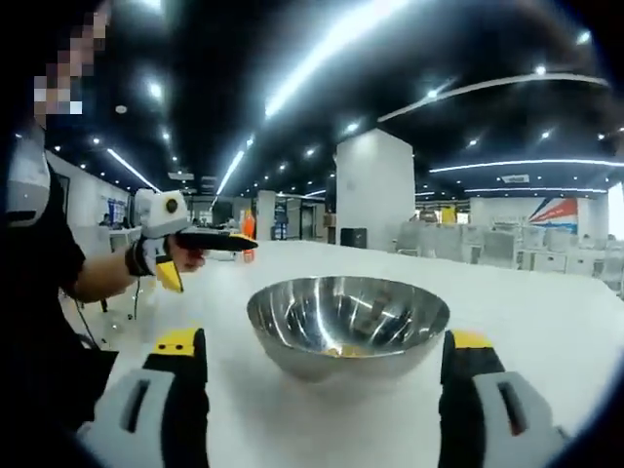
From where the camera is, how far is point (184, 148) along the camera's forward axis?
3.872 meters

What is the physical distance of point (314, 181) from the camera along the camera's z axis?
219.74 inches

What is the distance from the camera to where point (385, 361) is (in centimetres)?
10.4

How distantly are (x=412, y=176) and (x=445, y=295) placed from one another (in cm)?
362.3

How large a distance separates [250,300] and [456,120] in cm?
394.8

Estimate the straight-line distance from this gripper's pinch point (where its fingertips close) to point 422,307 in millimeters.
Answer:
118

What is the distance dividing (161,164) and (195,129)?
2.514m

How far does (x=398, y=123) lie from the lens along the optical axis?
3.074 m

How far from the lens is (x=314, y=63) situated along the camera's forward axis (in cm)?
166.4

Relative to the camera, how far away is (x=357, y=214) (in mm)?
3332

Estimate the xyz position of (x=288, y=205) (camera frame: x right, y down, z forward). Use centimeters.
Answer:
(-95.6, -86.9, 587.2)

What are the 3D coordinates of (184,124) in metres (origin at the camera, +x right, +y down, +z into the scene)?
(-2.648, -2.155, 2.916)

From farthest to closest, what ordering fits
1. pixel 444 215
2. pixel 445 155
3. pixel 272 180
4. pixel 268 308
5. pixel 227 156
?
1. pixel 272 180
2. pixel 227 156
3. pixel 445 155
4. pixel 444 215
5. pixel 268 308

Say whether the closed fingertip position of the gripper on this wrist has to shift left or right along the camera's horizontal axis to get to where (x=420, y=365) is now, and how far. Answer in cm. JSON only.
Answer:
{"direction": "right", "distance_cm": 11.1}

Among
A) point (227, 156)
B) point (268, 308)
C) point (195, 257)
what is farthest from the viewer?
point (227, 156)

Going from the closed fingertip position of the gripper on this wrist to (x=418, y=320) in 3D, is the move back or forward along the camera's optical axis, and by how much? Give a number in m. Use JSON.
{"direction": "forward", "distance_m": 0.054}

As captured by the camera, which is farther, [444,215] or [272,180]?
[272,180]

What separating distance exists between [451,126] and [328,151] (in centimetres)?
271.4

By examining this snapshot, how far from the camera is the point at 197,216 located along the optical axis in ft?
18.668

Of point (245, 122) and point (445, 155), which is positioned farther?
point (445, 155)

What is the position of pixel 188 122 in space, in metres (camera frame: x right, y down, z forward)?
(-2.521, -2.149, 2.880)

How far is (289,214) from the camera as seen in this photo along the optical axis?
19.243ft

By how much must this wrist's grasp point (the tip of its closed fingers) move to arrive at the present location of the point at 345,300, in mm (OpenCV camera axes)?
(20, 30, 131)

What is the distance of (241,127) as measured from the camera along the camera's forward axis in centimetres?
334.2

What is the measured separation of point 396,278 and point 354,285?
0.411m

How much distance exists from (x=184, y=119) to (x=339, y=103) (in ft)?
9.318

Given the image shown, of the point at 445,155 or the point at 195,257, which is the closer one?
the point at 195,257
